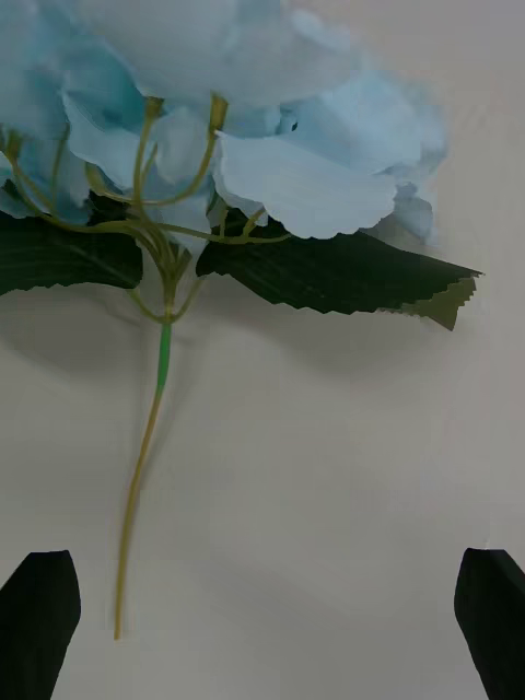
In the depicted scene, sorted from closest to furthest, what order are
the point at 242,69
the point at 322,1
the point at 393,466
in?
the point at 242,69
the point at 322,1
the point at 393,466

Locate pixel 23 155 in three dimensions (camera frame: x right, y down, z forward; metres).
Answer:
(-0.074, -0.062, 0.134)

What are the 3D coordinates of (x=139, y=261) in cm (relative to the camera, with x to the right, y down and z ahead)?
(-4.5, -3.4, 16.3)

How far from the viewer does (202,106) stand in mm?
105

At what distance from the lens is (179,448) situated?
0.201 meters

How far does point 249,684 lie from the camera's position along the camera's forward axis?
0.750 feet

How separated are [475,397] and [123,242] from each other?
0.160m

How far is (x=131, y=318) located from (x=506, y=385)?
0.167m

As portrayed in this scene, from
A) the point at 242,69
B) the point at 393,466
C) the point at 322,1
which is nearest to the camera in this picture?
the point at 242,69

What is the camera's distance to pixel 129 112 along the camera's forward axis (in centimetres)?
12.2

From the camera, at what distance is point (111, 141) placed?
0.116 metres

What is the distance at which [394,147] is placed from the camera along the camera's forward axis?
0.106 m

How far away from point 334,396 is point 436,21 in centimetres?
15.1

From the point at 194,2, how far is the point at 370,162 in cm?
5.1

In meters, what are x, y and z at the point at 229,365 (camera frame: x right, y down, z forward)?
(-0.012, 0.006, 0.191)

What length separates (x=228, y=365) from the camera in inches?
7.54

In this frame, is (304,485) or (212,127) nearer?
(212,127)

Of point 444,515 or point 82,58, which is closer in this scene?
point 82,58

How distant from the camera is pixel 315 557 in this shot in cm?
20.9

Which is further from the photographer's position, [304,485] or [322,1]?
[304,485]

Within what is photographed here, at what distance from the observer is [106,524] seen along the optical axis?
213mm
